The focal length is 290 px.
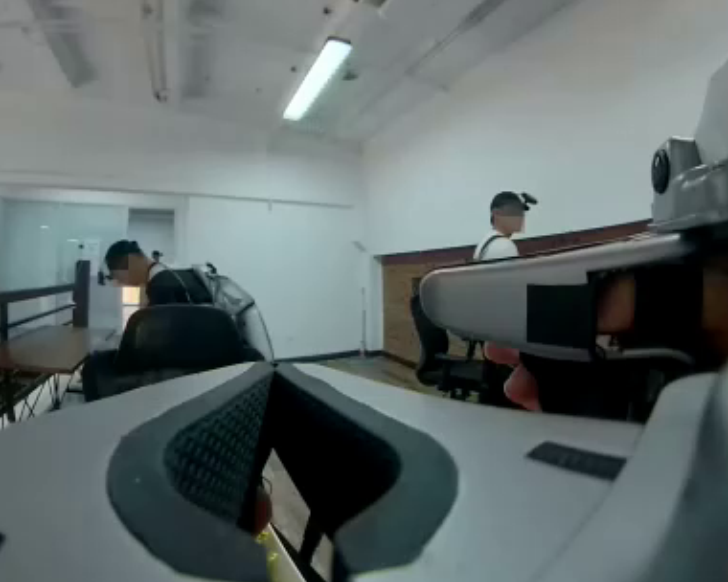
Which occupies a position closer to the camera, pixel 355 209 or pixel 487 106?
pixel 487 106

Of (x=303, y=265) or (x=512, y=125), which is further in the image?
(x=303, y=265)

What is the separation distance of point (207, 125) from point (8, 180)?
2570mm

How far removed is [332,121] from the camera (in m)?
3.380

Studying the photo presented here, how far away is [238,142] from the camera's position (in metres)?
2.982

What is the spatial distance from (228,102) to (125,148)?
4.657ft

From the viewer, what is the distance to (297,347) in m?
3.763

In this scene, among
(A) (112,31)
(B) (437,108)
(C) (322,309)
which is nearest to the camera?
(A) (112,31)

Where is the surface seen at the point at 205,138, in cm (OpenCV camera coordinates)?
(-182.4, -179.4, 274.6)

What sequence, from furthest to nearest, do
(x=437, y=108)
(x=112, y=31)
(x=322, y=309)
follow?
(x=322, y=309), (x=437, y=108), (x=112, y=31)

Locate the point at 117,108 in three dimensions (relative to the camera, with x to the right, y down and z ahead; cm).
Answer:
(-277.3, -205.9, 207.7)

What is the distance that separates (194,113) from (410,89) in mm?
2605

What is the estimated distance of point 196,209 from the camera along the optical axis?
2.815 m

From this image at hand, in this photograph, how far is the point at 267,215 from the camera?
3318 mm

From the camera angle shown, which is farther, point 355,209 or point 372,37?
point 355,209

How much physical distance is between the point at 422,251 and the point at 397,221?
0.518 metres

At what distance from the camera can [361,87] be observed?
2.750 meters

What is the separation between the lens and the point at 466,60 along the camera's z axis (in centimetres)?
224.5

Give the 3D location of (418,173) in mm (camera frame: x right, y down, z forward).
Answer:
(674, -1316, 3223)

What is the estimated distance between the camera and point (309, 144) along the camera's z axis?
3528 millimetres

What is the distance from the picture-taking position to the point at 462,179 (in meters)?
2.786

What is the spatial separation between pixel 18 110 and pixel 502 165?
5360 mm

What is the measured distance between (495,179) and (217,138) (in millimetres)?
3071
